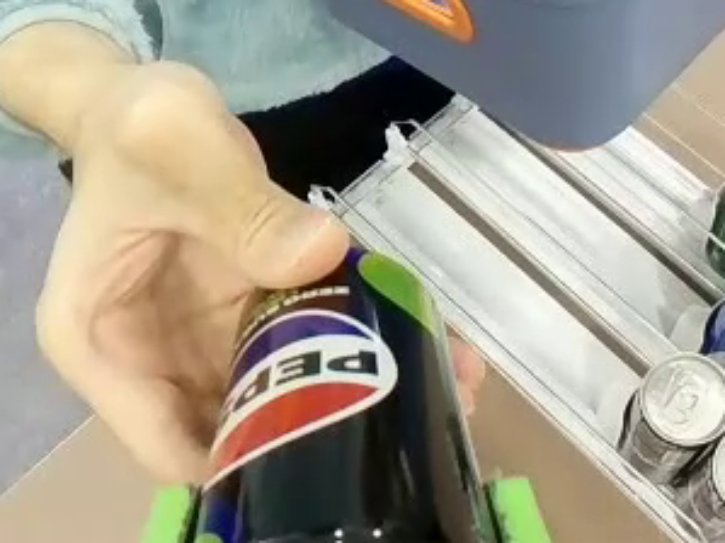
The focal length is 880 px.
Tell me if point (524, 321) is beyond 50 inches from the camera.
no
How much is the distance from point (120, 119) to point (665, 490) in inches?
16.9 inches
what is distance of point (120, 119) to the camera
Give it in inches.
8.4 inches
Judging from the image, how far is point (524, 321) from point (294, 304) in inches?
17.6 inches
